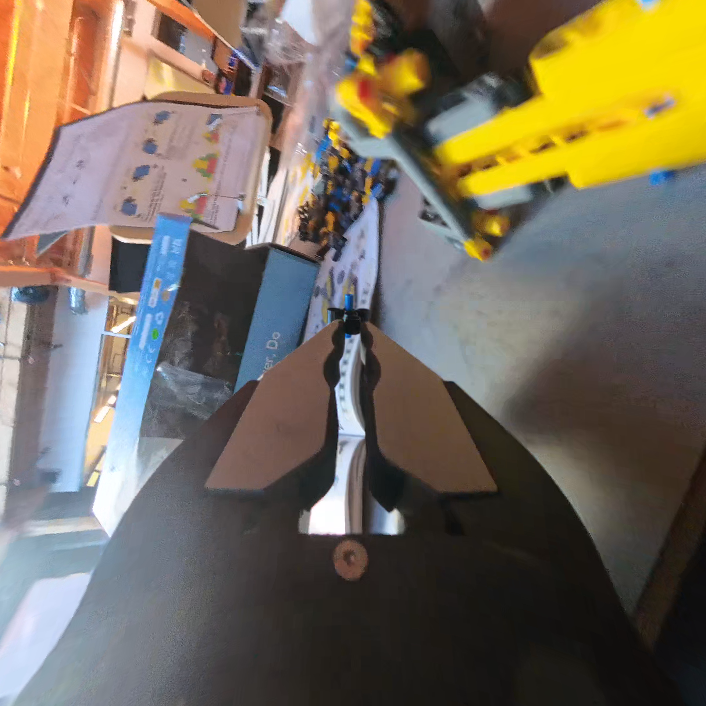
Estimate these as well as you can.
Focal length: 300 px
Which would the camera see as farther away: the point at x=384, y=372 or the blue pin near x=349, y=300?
It would be the blue pin near x=349, y=300.
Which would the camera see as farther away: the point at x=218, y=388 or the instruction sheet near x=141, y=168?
It would be the instruction sheet near x=141, y=168.
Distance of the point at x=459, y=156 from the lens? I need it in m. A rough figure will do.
0.10 m or so.
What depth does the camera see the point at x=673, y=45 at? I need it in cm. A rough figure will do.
It's about 6 cm away.
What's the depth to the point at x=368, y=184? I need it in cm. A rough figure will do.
About 24 cm from the camera.
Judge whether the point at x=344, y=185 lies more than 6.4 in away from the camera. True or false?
true
